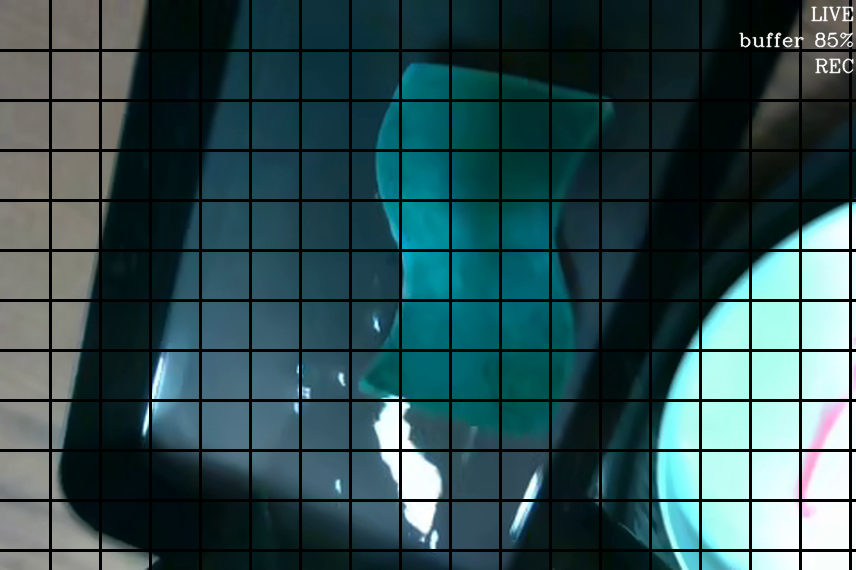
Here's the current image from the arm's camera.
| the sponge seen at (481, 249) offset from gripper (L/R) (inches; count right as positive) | +1 |
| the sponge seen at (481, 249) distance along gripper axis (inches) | 4 |
